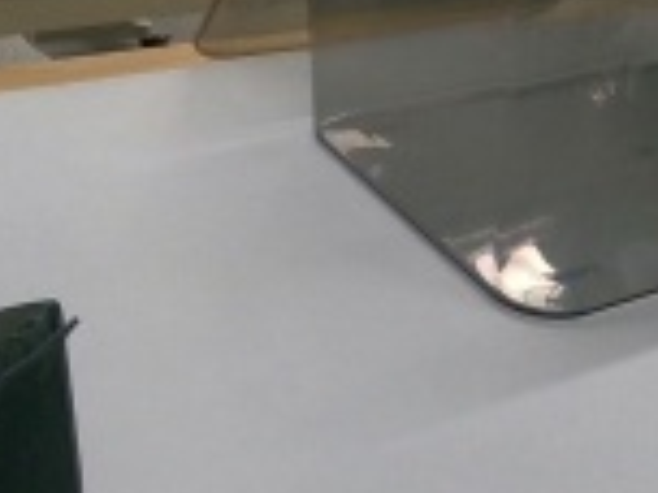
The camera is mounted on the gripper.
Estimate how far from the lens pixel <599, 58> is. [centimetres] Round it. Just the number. 23
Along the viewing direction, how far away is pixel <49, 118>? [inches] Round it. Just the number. 16
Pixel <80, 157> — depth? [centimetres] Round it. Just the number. 37
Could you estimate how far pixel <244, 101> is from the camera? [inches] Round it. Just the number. 16
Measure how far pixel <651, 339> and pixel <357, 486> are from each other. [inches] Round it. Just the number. 4
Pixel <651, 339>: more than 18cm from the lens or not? Yep
